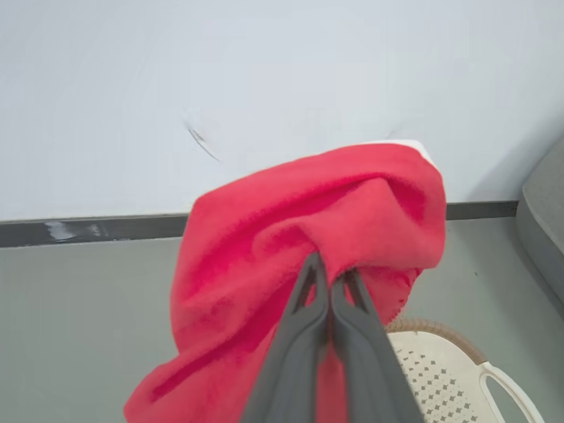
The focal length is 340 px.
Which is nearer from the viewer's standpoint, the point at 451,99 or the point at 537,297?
the point at 451,99

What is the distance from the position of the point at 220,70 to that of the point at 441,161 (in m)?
0.35

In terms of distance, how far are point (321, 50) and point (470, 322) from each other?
0.44 meters

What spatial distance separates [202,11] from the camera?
32.2cm

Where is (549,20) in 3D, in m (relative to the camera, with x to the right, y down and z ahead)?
(0.311, -0.226, 0.352)

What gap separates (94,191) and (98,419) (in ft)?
0.86

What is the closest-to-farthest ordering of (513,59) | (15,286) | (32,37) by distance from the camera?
(32,37), (513,59), (15,286)

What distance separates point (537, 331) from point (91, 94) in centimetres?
67.4

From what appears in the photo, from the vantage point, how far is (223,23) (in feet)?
1.09

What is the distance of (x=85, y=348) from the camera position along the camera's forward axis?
1.399 feet

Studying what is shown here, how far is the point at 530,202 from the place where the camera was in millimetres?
505

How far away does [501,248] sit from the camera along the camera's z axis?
59.0cm

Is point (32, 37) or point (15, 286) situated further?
point (15, 286)

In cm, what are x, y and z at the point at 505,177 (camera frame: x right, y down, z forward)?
(40.3, -6.1, 56.8)

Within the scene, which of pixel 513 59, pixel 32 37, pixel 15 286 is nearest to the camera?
pixel 32 37

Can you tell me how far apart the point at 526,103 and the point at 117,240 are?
0.62 m

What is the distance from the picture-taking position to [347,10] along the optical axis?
1.088 feet

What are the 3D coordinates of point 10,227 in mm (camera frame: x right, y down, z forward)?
(-353, 22, 488)

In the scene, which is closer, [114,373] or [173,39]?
[173,39]

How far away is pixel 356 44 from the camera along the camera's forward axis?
35.9 cm

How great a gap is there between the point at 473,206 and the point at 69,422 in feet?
2.23

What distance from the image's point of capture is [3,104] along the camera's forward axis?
36.6 cm

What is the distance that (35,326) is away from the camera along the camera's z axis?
44.0cm
